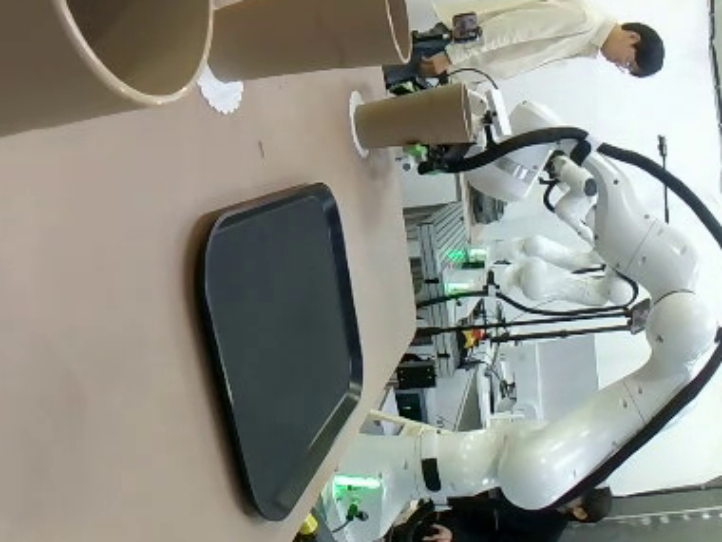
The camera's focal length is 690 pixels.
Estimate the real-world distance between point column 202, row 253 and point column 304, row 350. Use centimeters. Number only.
21.2

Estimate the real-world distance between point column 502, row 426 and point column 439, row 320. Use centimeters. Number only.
173.7

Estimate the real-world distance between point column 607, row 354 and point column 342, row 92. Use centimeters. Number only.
242.1

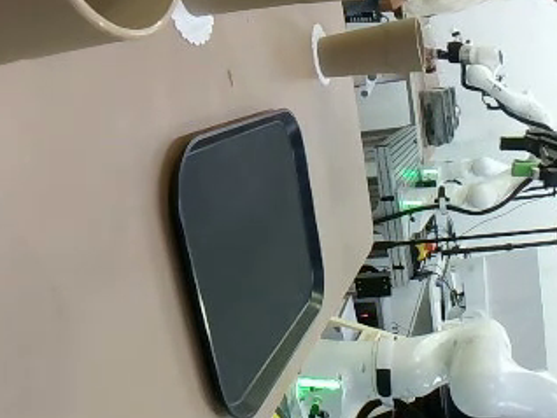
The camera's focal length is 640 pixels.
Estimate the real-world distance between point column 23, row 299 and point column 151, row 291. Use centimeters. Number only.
13.6

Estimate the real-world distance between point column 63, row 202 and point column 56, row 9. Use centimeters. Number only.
23.6

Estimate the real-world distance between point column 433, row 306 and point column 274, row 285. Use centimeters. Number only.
215.1

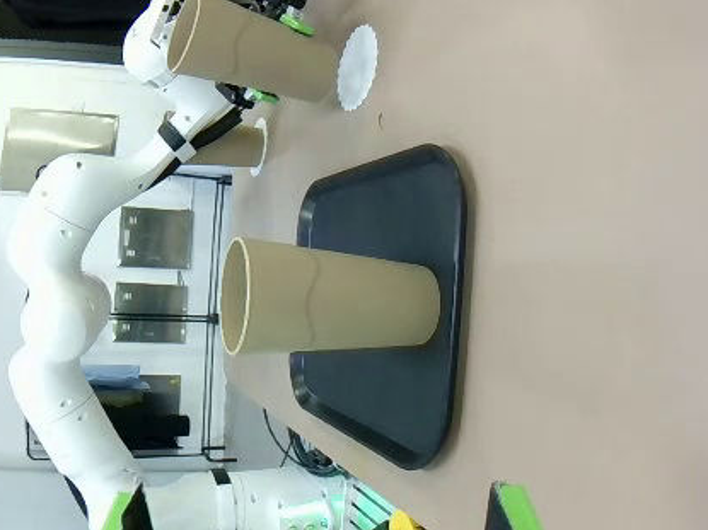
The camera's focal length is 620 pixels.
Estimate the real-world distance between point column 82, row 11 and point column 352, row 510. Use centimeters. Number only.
213.2

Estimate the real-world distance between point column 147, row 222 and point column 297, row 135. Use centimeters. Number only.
347.6

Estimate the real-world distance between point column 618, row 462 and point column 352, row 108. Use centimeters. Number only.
47.4

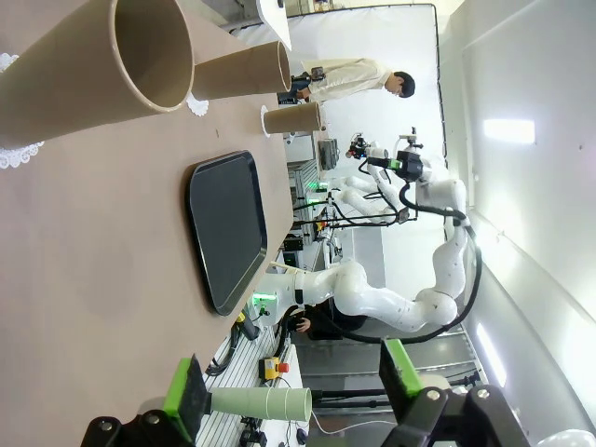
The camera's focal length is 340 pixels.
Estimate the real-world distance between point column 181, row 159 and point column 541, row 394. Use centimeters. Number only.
301.8

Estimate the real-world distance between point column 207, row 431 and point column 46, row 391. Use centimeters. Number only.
66.0

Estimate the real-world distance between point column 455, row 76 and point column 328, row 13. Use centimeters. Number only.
179.3

